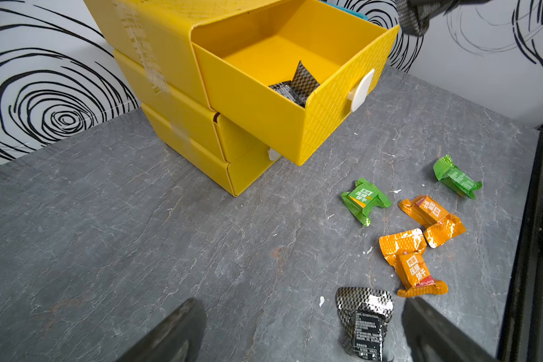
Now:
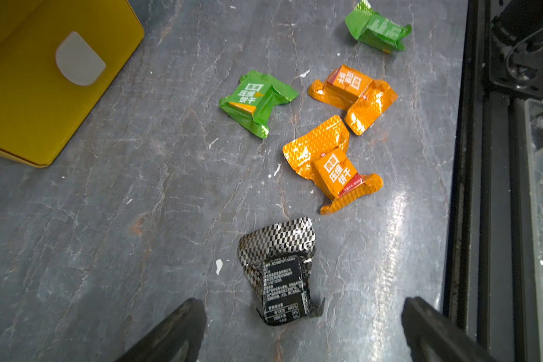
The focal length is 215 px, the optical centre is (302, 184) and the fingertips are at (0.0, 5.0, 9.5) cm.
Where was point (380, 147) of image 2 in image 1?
[447, 263]
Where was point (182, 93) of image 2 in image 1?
[316, 178]
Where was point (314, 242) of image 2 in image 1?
[391, 312]
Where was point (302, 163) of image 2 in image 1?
[390, 253]
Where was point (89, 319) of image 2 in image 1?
[239, 300]
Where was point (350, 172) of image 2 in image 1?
[425, 272]
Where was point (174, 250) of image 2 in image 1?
[295, 278]
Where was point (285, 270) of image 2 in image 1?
[370, 323]
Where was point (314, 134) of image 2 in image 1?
[401, 236]
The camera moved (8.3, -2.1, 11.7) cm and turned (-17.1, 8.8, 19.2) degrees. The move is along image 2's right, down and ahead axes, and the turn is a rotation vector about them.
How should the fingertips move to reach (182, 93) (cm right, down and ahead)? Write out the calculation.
In image 1: (316, 178)
Lens distortion: small
With the camera's turn undone = (316, 178) rotated by (17.1, -8.8, -19.2) degrees = (269, 113)
Disparity in x = 269 - 182 = 87 px
Pixels from centre = 269 - 302 = -33 px
Depth = (focal length * move right - pixels from centre * move ahead) / disparity = (215 * 8.3 - (-33) * 11.7) / 87 = (1784.5 - (-386.1)) / 87 = 2170.6 / 87 = 24.9 cm
Right of the camera ≈ -13.9 cm
Down from the camera ≈ -9.9 cm
From the fingertips = (right, down, depth) - fingertips = (-13.9, -9.9, 24.9) - (0.0, 5.0, 9.5) = (-13.9, -14.9, 15.4) cm
Would closing now pinch that exact spot? no
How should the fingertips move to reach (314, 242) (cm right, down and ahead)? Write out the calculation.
In image 1: (391, 312)
Lens distortion: small
With the camera's turn undone = (391, 312) rotated by (17.1, -8.8, -19.2) degrees = (370, 208)
Disparity in x = 370 - 314 = 56 px
Pixels from centre = 370 - 302 = 68 px
Depth = (focal length * move right - pixels from centre * move ahead) / disparity = (215 * 8.3 - 68 * 11.7) / 56 = (1784.5 - 795.6) / 56 = 988.9 / 56 = 17.7 cm
Right of the camera ≈ 1.0 cm
Down from the camera ≈ 4.4 cm
From the fingertips = (right, down, depth) - fingertips = (1.0, 4.4, 17.7) - (0.0, 5.0, 9.5) = (1.0, -0.6, 8.2) cm
Would closing now pinch that exact spot? no
